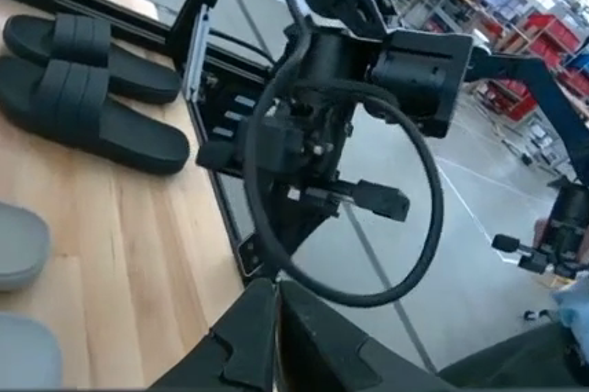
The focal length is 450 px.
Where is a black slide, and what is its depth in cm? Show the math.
Position in the image: (70, 37)
Edges: (10, 19), (180, 83)
Size in pixels = √((180 − 10)² + (83 − 19)²) = 182 px
Actual size ≈ 22.2 cm
Distance from the camera = focal length × actual size ÷ size in pixels = 450 × 22.2 ÷ 182 = 54.9 cm
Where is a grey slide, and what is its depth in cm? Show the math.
Position in the image: (8, 241)
Edges: (6, 291), (13, 207)
Size in pixels = √((13 − 6)² + (291 − 207)²) = 84 px
Actual size ≈ 7.2 cm
Distance from the camera = focal length × actual size ÷ size in pixels = 450 × 7.2 ÷ 84 = 38.6 cm
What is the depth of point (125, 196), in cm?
48.6
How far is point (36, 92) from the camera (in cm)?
45.6
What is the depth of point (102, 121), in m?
0.497
